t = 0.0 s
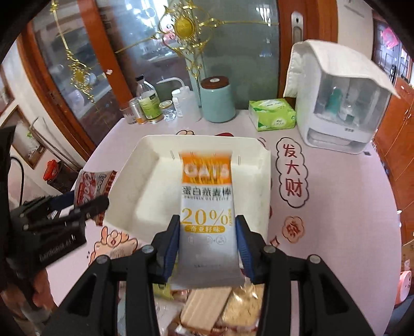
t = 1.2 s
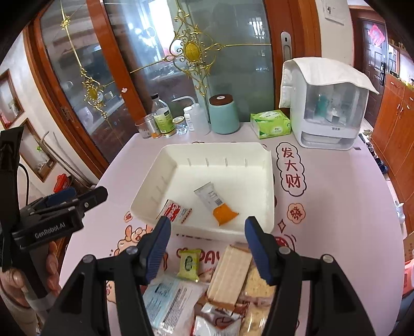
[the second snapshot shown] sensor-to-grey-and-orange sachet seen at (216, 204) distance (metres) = 0.382
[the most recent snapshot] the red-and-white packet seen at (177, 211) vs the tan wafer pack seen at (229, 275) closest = tan wafer pack
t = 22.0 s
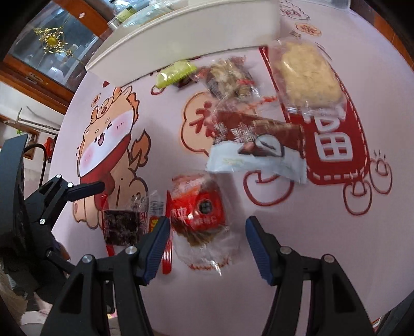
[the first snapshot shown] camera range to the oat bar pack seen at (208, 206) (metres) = 0.110
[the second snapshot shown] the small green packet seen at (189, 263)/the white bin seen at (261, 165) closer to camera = small green packet
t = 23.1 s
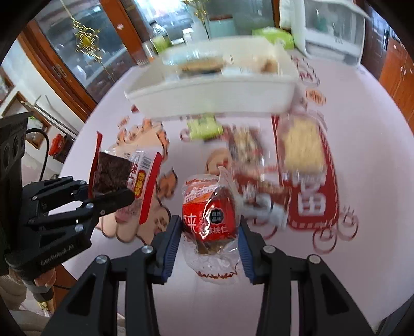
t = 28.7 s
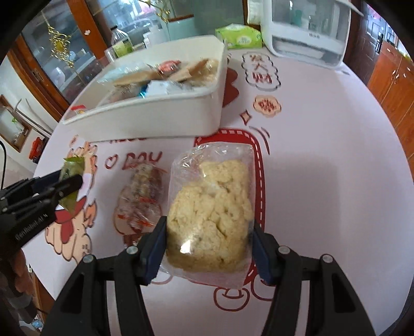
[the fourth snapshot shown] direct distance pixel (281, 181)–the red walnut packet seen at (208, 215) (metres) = 0.146
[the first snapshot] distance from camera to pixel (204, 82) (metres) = 0.425
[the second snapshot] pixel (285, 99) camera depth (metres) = 0.475
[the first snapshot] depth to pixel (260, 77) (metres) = 0.445
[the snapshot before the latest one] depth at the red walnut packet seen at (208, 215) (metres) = 0.100
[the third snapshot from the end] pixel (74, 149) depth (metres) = 0.259
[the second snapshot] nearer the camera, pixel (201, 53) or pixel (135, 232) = pixel (135, 232)
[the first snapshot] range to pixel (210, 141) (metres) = 0.351
